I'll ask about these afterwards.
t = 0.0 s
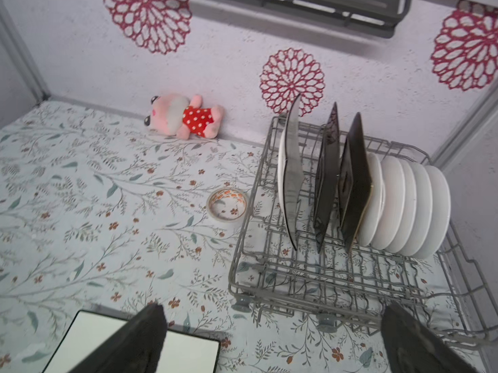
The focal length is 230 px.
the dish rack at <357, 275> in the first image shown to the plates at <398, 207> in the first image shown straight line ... 155 mm
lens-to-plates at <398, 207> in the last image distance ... 356 mm
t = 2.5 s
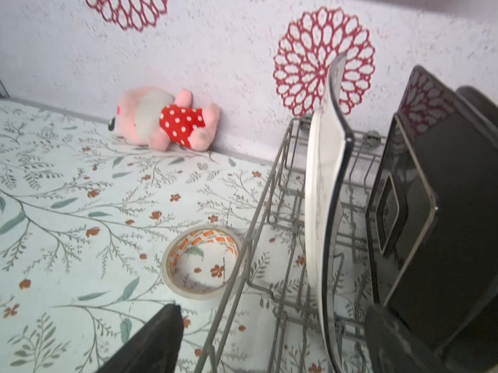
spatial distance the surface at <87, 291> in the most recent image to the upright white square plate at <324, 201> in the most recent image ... 282 mm
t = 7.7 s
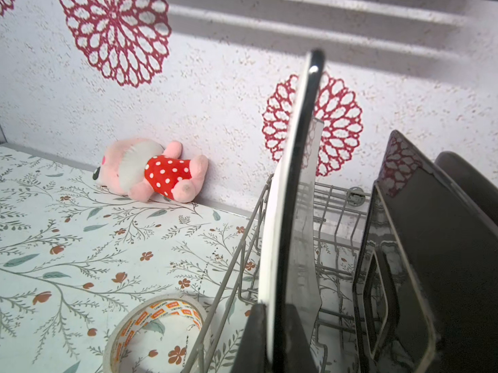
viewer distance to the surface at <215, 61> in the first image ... 597 mm
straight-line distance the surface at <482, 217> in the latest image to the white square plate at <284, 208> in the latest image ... 93 mm
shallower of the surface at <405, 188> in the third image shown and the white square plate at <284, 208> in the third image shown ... the white square plate at <284, 208> in the third image shown
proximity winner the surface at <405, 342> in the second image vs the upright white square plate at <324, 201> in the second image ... the surface at <405, 342> in the second image
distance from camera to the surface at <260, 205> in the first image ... 539 mm
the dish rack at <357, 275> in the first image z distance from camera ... 429 mm
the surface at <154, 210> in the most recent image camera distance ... 432 mm
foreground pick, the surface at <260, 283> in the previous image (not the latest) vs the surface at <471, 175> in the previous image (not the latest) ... the surface at <471, 175> in the previous image (not the latest)
